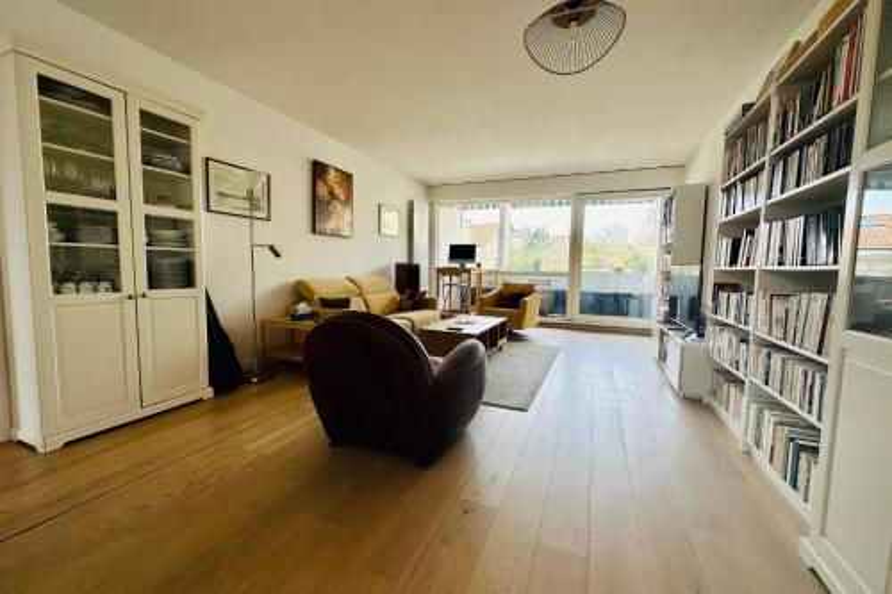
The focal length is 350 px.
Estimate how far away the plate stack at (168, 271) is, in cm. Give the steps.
Opposite edges: (147, 270), (195, 270)
Real size ≈ 35.2 cm
Size in the image = 195 − 147 = 48 px
Depth = focal length × real size ÷ size in the image = 350 × 35.2 ÷ 48 = 256.7 cm
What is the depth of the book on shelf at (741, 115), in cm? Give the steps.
Opposite edges: (754, 101), (725, 133)
Real size ≈ 30.3 cm
Size in the image = √((754 − 725)² + (133 − 101)²) = 43 px
Depth = focal length × real size ÷ size in the image = 350 × 30.3 ÷ 43 = 246.6 cm
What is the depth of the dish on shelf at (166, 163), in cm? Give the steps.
Opposite edges: (142, 157), (189, 167)
Real size ≈ 34.8 cm
Size in the image = √((189 − 142)² + (167 − 157)²) = 48 px
Depth = focal length × real size ÷ size in the image = 350 × 34.8 ÷ 48 = 253.7 cm
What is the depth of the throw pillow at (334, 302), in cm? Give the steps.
Opposite edges: (319, 303), (350, 303)
Real size ≈ 33.7 cm
Size in the image = 350 − 319 = 31 px
Depth = focal length × real size ÷ size in the image = 350 × 33.7 ÷ 31 = 380.5 cm
